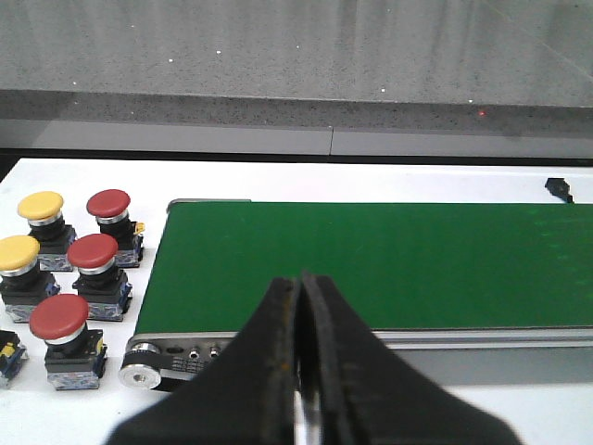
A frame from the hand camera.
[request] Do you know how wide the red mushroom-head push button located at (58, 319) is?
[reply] Roughly 37 mm
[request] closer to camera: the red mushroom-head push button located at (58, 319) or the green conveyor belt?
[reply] The red mushroom-head push button
